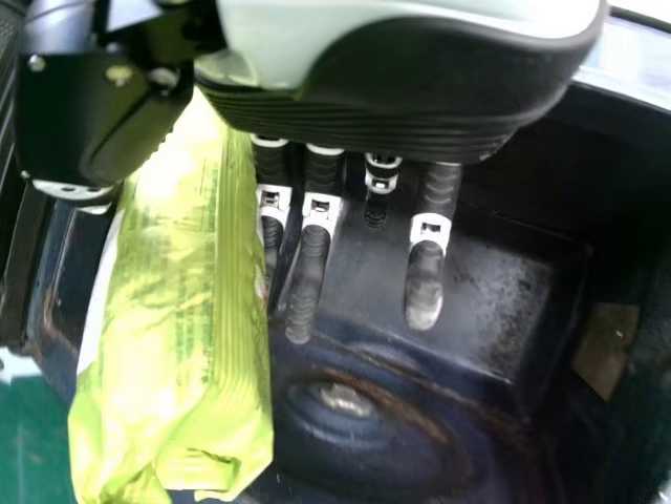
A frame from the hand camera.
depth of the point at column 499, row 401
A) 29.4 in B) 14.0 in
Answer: B
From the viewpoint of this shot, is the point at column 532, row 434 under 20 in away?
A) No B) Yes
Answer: B
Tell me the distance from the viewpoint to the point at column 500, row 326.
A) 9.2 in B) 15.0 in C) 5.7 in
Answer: B
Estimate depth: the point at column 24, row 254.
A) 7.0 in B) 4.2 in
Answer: A
